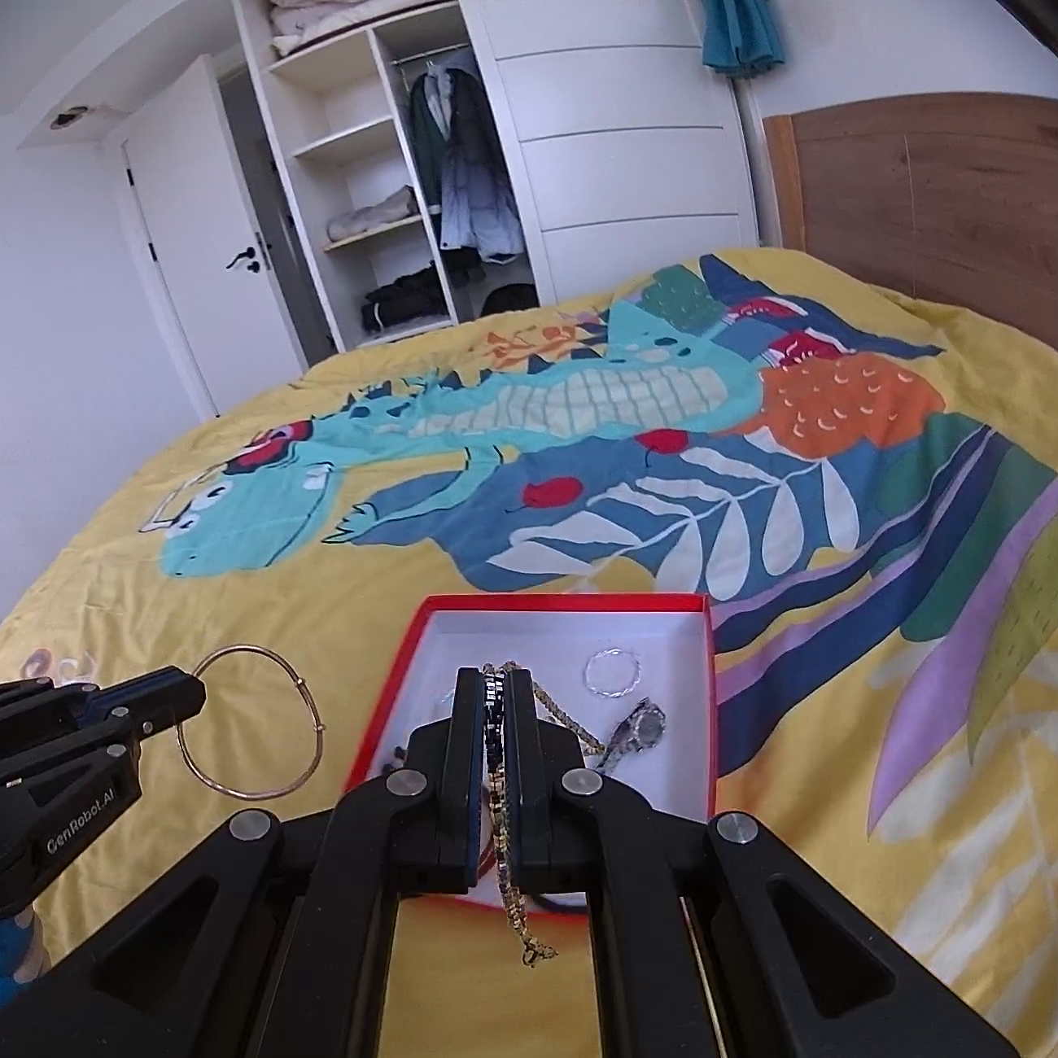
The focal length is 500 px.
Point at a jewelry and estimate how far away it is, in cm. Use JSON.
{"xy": [614, 688], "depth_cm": 31.3}
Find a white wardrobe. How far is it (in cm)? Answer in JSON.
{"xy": [618, 133], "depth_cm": 102.6}
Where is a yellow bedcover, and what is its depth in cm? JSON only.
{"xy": [894, 490], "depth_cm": 31.3}
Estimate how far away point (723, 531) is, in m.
0.39
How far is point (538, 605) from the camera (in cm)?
34.9
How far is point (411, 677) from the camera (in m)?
0.34
